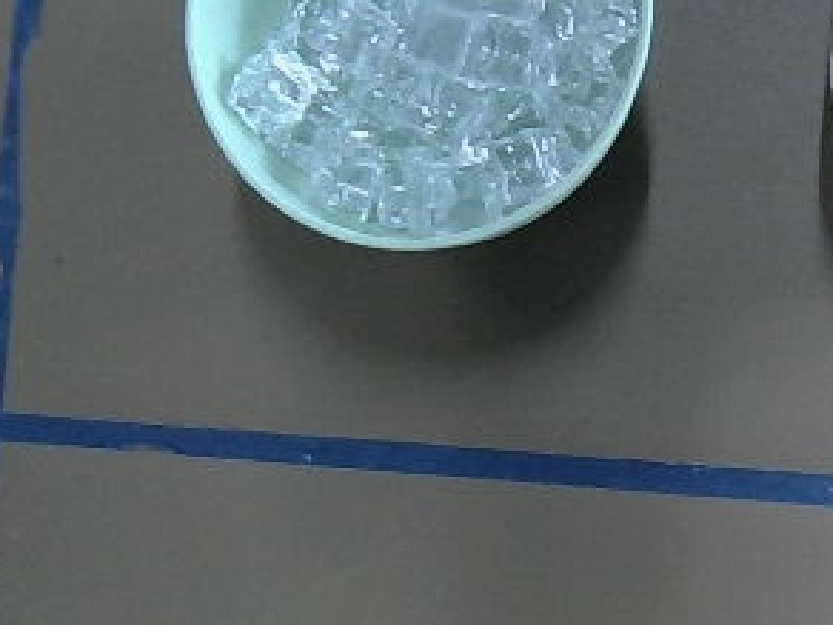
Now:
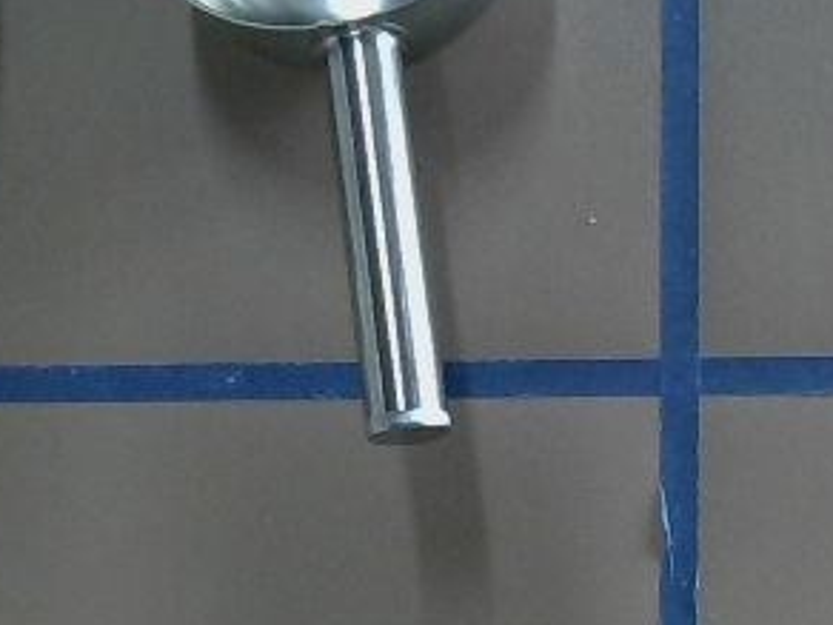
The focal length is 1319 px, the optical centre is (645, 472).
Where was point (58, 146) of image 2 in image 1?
[696, 278]
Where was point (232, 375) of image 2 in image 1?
out of view
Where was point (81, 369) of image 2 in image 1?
[703, 468]
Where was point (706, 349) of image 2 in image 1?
out of view
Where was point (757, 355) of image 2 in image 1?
out of view
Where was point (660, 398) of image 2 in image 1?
out of view
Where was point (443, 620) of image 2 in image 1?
out of view
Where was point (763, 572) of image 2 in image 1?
out of view
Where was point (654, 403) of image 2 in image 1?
out of view
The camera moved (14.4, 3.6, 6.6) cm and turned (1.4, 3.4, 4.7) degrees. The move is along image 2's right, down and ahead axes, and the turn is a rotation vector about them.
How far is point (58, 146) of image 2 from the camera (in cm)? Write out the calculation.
Same point in image 1: (696, 278)
Lens distortion: small
Corrected for the turn = (696, 278) rotated by (-1.4, -3.4, -4.7) degrees = (603, 311)
Parallax in x = 603 − 58 = 545 px
Pixels from centre = 603 − 645 = -42 px
Depth = (focal length × move right − pixels from centre × move ahead) / parallax = (1319 × 14.4 − (-42) × 6.6) / 545 = (18993.6 − (-277.2)) / 545 = 19270.8 / 545 = 35.4 cm
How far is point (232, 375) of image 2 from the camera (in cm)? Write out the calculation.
Same point in image 1: out of view, so can't triangulate
Estimated depth ≈ 34.8 cm
